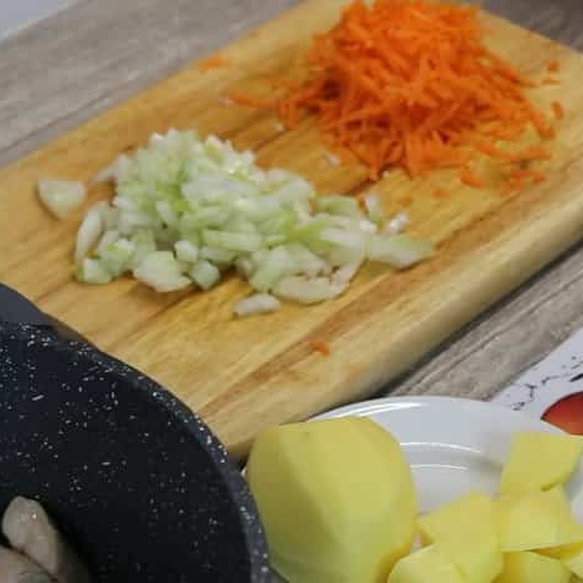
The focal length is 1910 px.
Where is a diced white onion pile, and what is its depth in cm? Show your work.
Position in the image: (231, 228)
Opposite edges: (88, 210), (430, 250)
Size in pixels = √((430 − 88)² + (250 − 210)²) = 344 px
True size ≈ 15.8 cm
Depth = focal length × true size / size in pixels = 1910 × 15.8 / 344 = 87.7 cm
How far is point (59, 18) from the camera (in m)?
1.123
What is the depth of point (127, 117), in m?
0.986
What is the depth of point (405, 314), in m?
0.844
